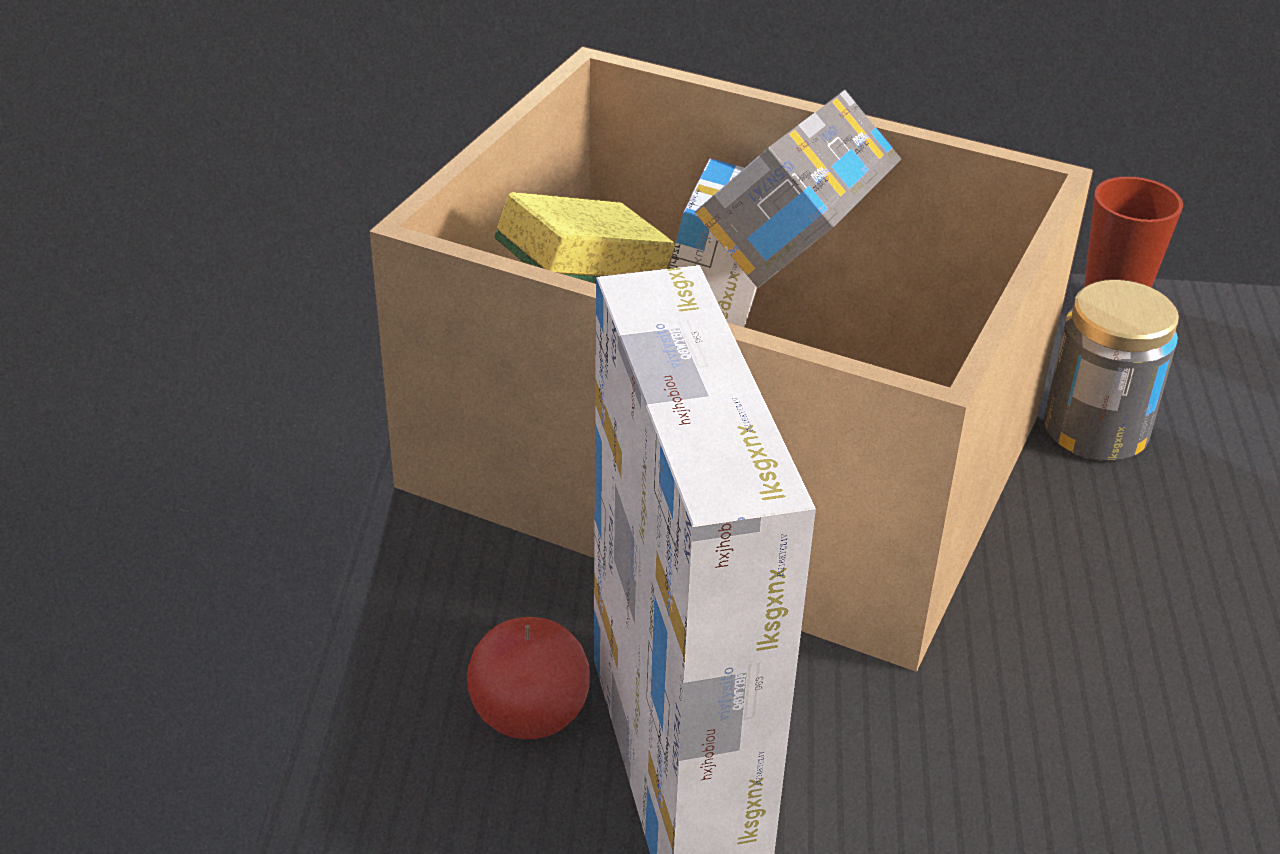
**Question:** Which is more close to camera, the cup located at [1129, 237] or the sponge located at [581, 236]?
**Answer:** The sponge.

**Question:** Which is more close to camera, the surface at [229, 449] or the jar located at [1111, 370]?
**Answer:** The jar located at [1111, 370].

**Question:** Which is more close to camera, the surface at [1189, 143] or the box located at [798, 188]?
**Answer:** The box located at [798, 188].

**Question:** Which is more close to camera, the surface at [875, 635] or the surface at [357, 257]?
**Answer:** The surface at [875, 635].

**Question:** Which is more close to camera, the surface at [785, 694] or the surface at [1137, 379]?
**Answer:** The surface at [785, 694].

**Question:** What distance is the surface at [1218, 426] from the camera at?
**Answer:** 1.279 metres.

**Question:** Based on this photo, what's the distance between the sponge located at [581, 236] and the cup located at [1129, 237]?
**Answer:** 0.492 metres.

